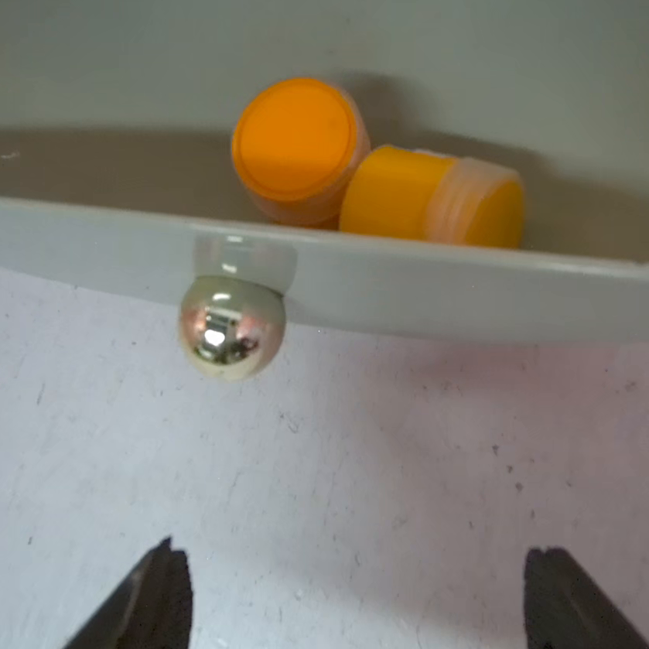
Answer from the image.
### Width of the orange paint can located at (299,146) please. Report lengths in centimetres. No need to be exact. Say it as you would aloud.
three centimetres

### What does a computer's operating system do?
It manages the computer's hardware and lets other programs run.

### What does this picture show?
A robot gripper's camera looks down at an open pale drawer with a shiny round knob and two small orange containers inside, above a speckled light surface.

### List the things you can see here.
Drawer, shiny round knob, two orange containers, gripper fingers, speckled surface

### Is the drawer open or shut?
Open

